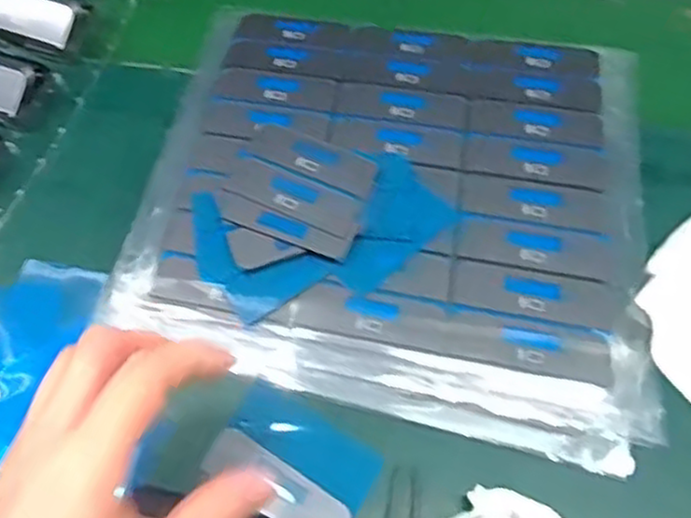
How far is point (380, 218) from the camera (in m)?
0.374
